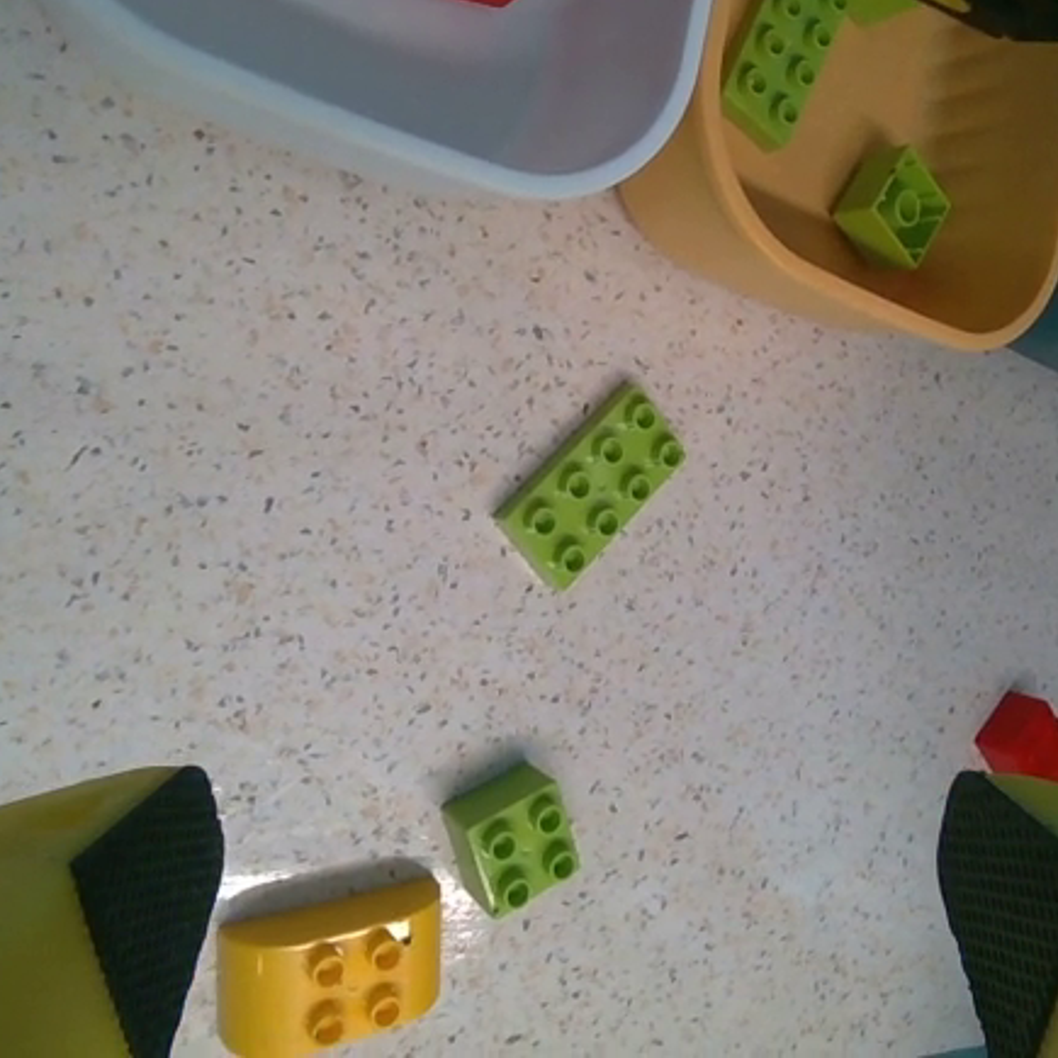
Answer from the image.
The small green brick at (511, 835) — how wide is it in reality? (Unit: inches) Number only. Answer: 1.4
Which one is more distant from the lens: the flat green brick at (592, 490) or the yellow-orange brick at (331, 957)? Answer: flat green brick
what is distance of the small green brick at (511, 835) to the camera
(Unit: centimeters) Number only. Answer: 27.3
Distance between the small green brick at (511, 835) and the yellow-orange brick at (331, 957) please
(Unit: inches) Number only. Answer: 2.3
